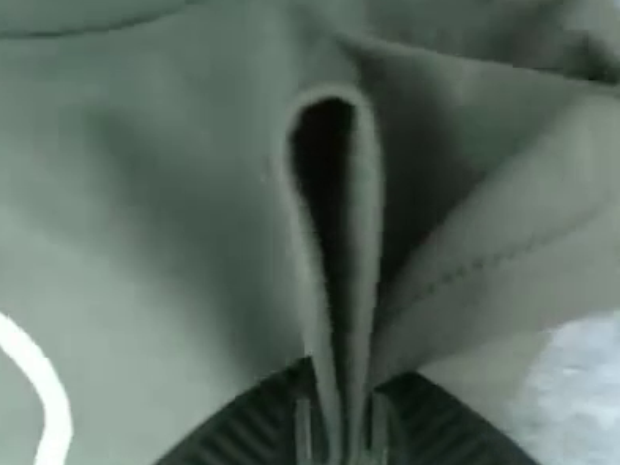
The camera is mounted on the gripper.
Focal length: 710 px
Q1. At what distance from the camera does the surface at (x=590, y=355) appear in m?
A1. Roughly 0.153 m from the viewpoint.

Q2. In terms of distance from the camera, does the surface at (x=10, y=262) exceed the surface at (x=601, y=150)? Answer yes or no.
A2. Yes

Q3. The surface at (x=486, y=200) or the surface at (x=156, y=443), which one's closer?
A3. The closer one is the surface at (x=486, y=200).

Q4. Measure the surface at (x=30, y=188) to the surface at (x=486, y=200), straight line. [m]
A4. I get 0.089 m.

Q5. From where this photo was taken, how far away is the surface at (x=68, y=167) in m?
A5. I'd estimate 0.144 m.

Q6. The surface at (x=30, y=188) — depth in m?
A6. The depth is 0.146 m.

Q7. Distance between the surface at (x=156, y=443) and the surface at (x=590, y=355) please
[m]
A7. I get 0.100 m.

